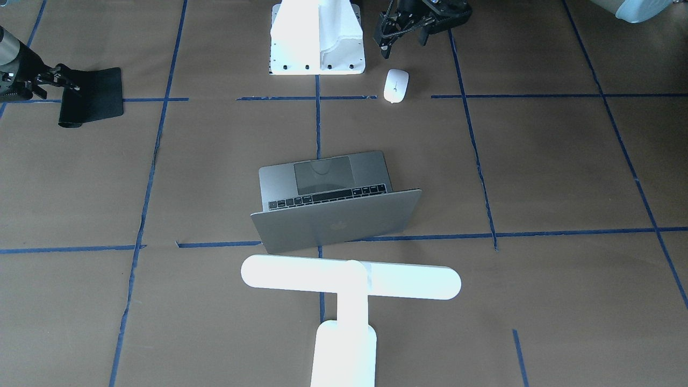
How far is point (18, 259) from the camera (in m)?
0.786
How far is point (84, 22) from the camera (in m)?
1.070
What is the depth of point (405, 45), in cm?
108.6
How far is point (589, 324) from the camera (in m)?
0.783
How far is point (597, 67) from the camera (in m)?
1.084
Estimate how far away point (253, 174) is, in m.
0.892
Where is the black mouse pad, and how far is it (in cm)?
(93, 94), 96.8 cm
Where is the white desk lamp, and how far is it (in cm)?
(344, 347), 42.3 cm
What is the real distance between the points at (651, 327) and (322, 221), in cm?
73.7
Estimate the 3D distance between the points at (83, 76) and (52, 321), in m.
0.629
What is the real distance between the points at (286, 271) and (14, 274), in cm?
69.5
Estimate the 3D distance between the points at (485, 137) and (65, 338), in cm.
104.2
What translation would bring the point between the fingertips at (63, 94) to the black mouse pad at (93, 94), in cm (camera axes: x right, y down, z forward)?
4.0, -1.3, 5.2
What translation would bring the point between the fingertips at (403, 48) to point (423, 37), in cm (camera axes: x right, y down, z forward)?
4.2, -2.0, -0.5
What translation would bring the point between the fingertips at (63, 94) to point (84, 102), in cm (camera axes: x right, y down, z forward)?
2.2, 1.1, 4.2
